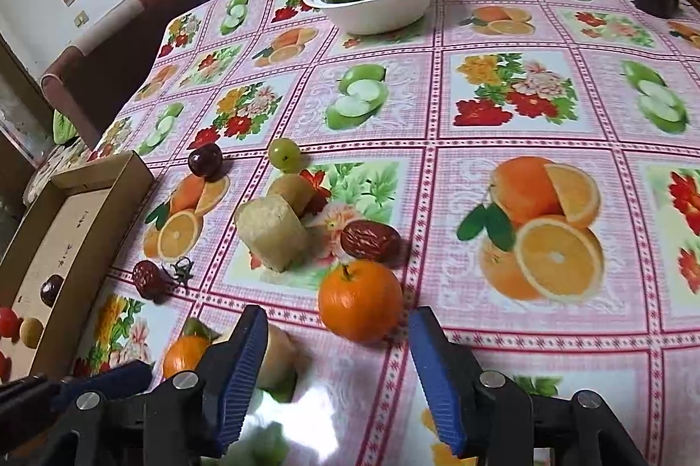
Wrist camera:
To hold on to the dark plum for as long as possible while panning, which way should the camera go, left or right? left
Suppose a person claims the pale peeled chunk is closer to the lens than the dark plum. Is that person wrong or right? right
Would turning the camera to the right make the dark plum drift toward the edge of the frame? yes
